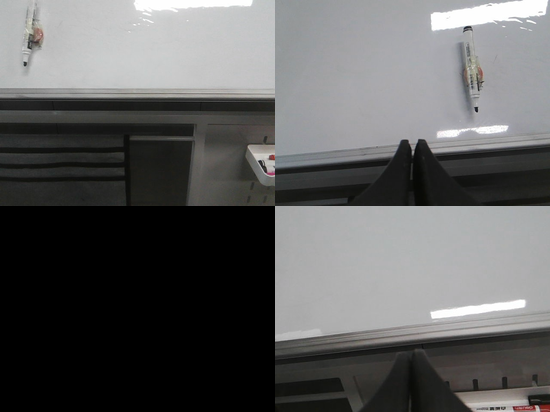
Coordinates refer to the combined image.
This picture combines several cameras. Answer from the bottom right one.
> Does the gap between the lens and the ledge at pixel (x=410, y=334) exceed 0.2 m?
yes
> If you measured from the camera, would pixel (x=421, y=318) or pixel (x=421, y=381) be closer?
pixel (x=421, y=381)
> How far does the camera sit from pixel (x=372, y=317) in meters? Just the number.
0.309
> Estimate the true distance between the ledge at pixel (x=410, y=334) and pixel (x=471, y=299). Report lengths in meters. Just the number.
0.078
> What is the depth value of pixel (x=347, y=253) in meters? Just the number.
0.318
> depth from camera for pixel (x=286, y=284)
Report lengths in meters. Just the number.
0.331
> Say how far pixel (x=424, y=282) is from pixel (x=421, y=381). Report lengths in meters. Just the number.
0.219
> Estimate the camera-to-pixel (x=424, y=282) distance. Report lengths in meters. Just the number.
0.299
